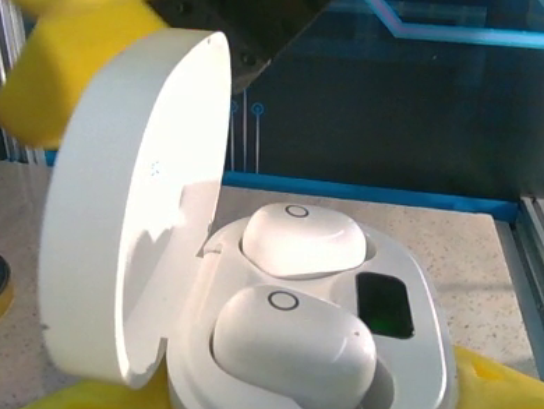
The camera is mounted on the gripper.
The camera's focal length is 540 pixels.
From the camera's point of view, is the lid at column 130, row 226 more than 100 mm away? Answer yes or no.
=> No.
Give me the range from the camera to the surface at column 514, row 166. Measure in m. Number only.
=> 0.693
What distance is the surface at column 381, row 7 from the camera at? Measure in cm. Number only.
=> 65.2
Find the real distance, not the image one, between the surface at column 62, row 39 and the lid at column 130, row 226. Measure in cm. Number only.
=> 10.9
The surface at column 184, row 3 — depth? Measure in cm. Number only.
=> 17.1
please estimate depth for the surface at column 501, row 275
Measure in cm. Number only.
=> 54.3
